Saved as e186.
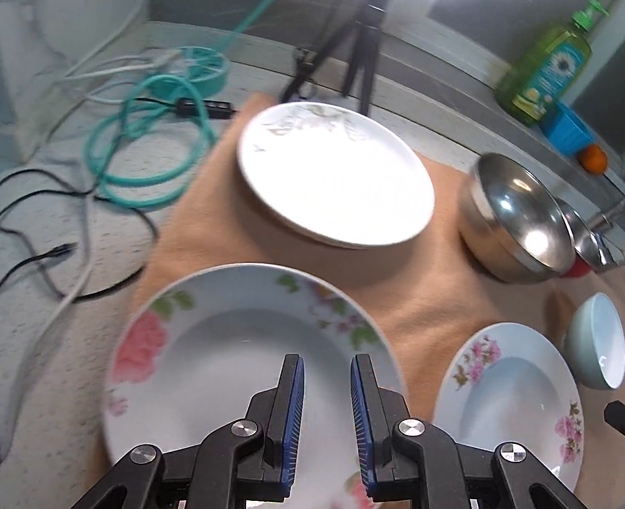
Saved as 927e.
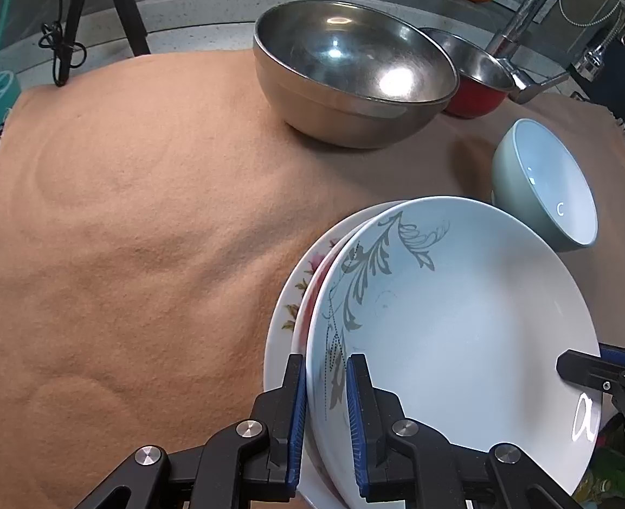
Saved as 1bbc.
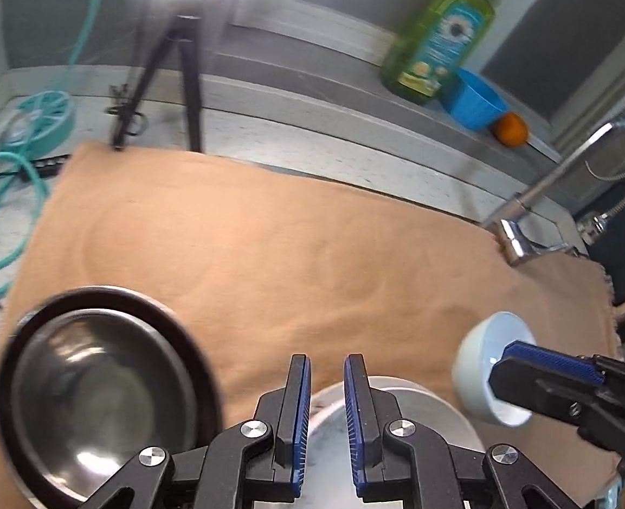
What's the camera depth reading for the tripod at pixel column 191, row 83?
Approximately 277 mm

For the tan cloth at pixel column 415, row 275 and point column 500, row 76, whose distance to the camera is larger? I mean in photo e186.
Point column 500, row 76

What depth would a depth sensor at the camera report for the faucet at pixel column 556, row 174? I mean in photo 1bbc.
Approximately 340 mm

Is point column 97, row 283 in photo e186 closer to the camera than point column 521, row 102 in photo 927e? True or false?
True

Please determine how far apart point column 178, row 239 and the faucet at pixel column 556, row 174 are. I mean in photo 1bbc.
Approximately 446 mm

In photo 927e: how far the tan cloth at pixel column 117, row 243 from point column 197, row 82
Approximately 156 mm

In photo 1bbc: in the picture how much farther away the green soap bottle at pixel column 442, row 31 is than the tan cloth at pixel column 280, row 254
Approximately 46 mm

